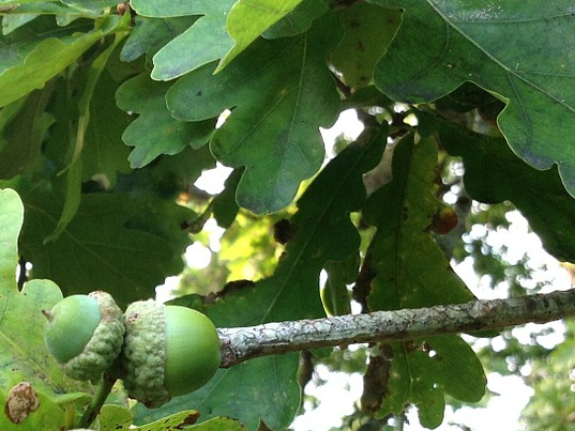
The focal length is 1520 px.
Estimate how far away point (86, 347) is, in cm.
25.9
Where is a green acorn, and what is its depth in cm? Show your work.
Position in the image: (167, 352)
Edge pixels: (136, 399), (195, 309)
Size in the image = √((195 − 136)² + (399 − 309)²) = 108 px
True size ≈ 1.9 cm
Depth = focal length × true size ÷ size in the image = 1520 × 1.9 ÷ 108 = 26.7 cm
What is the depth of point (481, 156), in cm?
39.0
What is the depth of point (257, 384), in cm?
38.5
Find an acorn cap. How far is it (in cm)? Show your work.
Position in the image: (146, 353)
Edge pixels: (145, 298), (146, 404)
Size in the image = √((146 − 145)² + (404 − 298)²) = 106 px
True size ≈ 1.8 cm
Depth = focal length × true size ÷ size in the image = 1520 × 1.8 ÷ 106 = 25.8 cm
